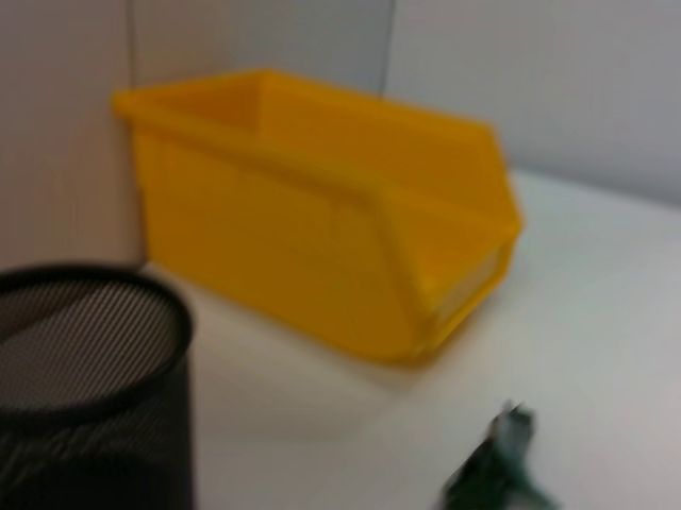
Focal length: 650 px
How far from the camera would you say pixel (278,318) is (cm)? About 41.5 centimeters from the camera.
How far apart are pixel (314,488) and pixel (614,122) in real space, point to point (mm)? 515 millimeters
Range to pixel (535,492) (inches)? That's 12.2 inches.
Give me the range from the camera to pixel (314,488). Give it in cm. About 30.1 centimeters.
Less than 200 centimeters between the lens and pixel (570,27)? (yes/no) Yes
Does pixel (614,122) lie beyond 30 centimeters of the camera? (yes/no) Yes
